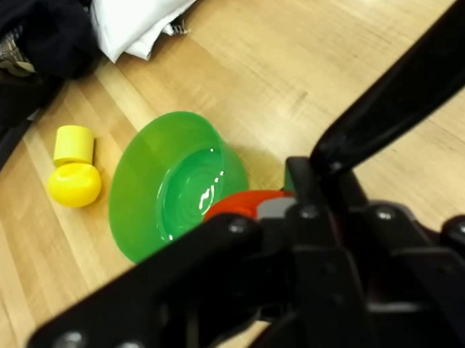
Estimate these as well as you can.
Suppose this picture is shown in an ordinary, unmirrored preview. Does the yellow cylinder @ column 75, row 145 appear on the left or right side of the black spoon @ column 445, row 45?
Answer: left
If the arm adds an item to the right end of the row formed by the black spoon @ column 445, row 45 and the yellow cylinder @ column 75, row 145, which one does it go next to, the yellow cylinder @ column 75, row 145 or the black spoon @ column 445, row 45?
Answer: the black spoon
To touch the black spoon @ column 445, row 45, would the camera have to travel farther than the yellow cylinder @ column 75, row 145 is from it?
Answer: no
